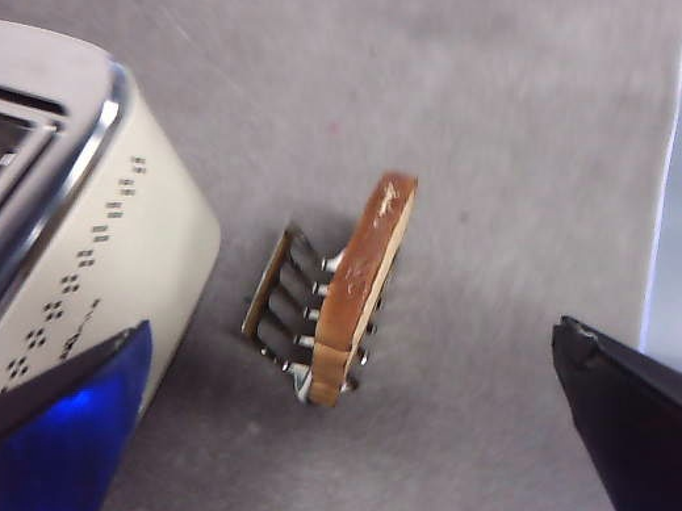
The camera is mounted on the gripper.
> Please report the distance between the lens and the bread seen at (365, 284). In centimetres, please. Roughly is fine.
27 cm
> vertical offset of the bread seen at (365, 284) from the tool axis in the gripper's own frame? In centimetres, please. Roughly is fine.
5 cm down
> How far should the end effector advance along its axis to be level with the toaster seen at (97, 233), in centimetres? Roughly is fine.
15 cm
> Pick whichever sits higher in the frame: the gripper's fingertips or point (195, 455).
the gripper's fingertips
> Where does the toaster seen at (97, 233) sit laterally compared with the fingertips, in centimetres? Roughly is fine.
12 cm left
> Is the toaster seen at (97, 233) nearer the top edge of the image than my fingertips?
yes
